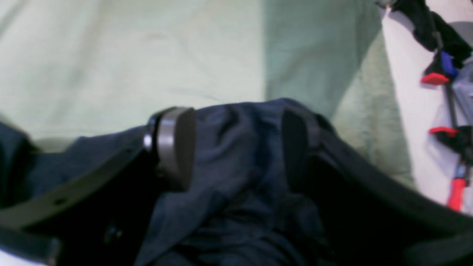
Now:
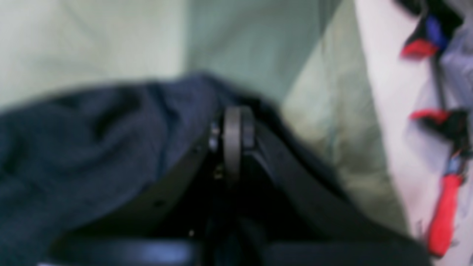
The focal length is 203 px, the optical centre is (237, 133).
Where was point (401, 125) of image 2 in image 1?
[421, 138]
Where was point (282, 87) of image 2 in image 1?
[332, 107]
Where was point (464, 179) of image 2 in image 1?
[468, 182]
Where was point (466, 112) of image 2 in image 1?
[470, 129]
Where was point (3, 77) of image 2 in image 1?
[148, 98]
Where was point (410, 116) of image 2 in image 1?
[428, 132]
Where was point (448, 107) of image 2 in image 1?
[458, 124]
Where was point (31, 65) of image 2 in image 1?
[165, 90]
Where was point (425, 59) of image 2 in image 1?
[440, 85]
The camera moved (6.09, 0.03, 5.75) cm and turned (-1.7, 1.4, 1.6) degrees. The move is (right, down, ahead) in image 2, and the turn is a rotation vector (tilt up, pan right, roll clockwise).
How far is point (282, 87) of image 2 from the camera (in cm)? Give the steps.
Same point in image 1: (332, 107)
Lens distortion: small
With the camera's turn undone = (332, 107) rotated by (1.7, -1.4, -1.6) degrees = (326, 99)
Disparity in x = 326 - 282 = 44 px
Pixels from centre = 326 - 237 = 89 px
Depth = (focal length * move right - pixels from centre * move ahead) / disparity = (203 * 6.09 - 89 * 5.75) / 44 = (1236.27 - 511.75) / 44 = 724.52 / 44 = 16.5 cm
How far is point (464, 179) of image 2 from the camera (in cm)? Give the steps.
Same point in image 1: (468, 182)
Lens distortion: too large to triangulate
Estimated depth ≈ 19.4 cm
